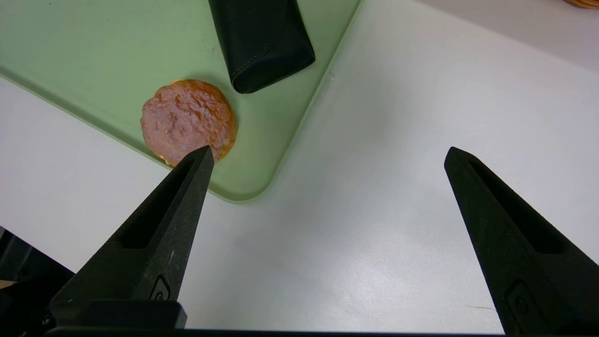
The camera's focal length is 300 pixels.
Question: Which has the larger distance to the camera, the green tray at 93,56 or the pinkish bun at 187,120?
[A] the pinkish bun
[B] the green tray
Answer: B

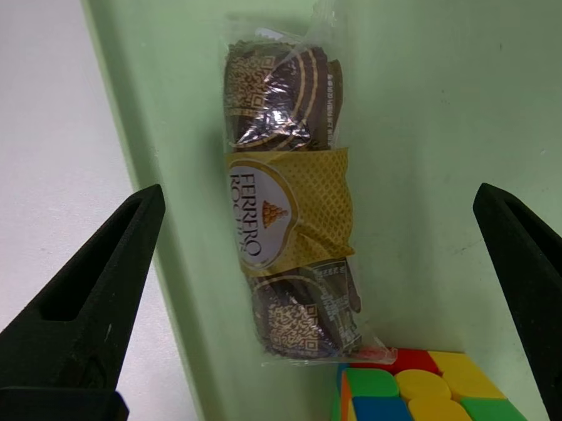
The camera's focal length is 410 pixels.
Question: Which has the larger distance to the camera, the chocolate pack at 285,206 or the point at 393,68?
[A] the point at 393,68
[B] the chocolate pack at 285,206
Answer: A

